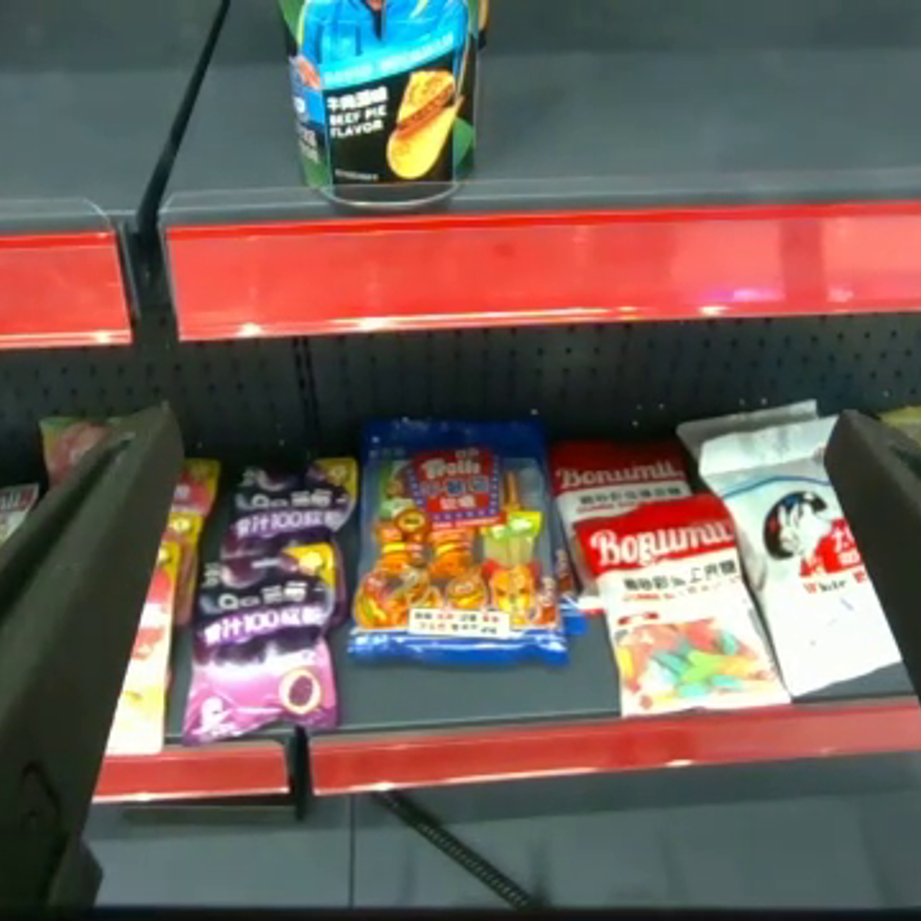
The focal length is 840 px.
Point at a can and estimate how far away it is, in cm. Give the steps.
Position in the image: (382, 52)
Edges: (295, 104), (474, 104)
Span in the image = 474 - 295 = 179 px
Real span ≈ 6.2 cm
Distance from the camera = focal length * real span / span in the image = 840 * 6.2 / 179 = 29.1 cm
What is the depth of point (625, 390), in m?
0.773
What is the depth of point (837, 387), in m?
0.792
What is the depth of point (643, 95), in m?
0.365
